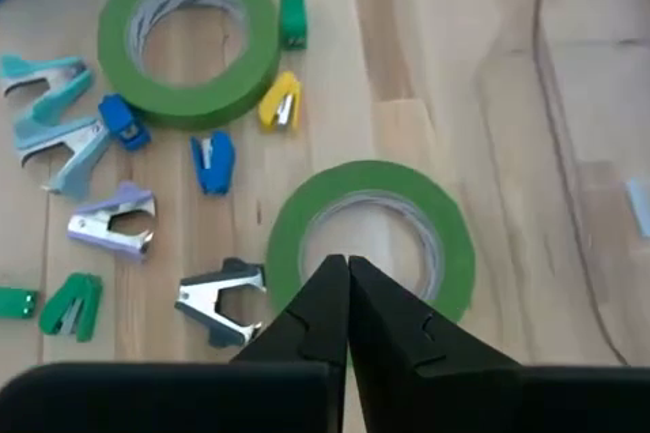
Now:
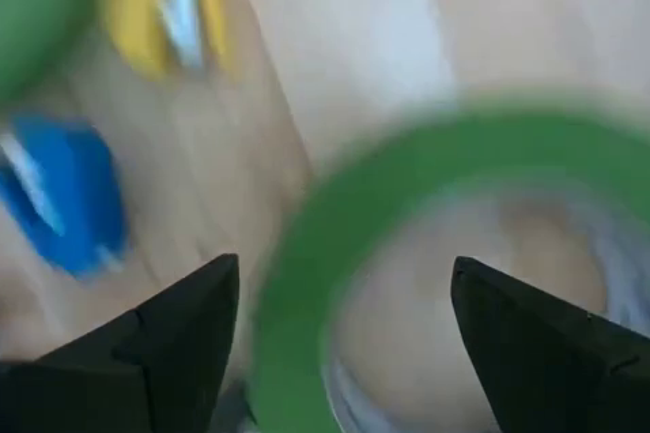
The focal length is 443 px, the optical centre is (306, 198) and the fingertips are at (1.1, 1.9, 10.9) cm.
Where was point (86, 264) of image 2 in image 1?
[212, 190]
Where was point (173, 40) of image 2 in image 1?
[278, 117]
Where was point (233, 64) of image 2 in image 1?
[294, 133]
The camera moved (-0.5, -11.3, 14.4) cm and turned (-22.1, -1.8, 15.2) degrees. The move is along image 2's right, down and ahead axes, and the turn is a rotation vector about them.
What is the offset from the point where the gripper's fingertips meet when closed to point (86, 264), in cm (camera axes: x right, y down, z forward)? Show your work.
Match in image 1: (212, 190)
Lens distortion: small
Without the rotation = (212, 190) rotated by (22.1, 1.8, -15.2) degrees = (198, 38)
Shift in y = 38 - 264 = -226 px
Pixels from centre = 38 - 198 = -160 px
Depth = (focal length × move down - pixels from centre × move ahead) / shift = (443 × (-11.3) - (-160) × 14.4) / (-226) = (-5005.9 - (-2304)) / (-226) = -2701.9 / (-226) = 12.0 cm
Right of the camera = (x - centre x) × depth / focal length = (86 - 306) × 12.0 / 443 = -6.0 cm
Down from the camera = (y - centre y) × depth / focal length = (264 - 198) × 12.0 / 443 = 1.8 cm
From the fingertips = (right, down, depth) - fingertips = (-6.0, 1.8, 12.0) - (1.1, 1.9, 10.9) = (-7.1, -0.1, 1.1) cm
Between the fingers? no
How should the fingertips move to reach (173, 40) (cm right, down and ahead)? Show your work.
Match in image 1: (278, 117)
Lens distortion: small
Without the rotation = (278, 117) rotated by (22.1, 1.8, -15.2) degrees = (240, -70)
Shift in y = -70 - 40 = -110 px
Pixels from centre = -70 - 198 = -268 px
Depth = (focal length × move down - pixels from centre × move ahead) / shift = (443 × (-11.3) - (-268) × 14.4) / (-110) = (-5005.9 - (-3859.2)) / (-110) = -1146.7 / (-110) = 10.4 cm
Right of the camera = (x - centre x) × depth / focal length = (173 - 306) × 10.4 / 443 = -3.1 cm
Down from the camera = (y - centre y) × depth / focal length = (40 - 198) × 10.4 / 443 = -3.7 cm
From the fingertips = (right, down, depth) - fingertips = (-3.1, -3.7, 10.4) - (1.1, 1.9, 10.9) = (-4.2, -5.6, -0.5) cm
Between the fingers? no
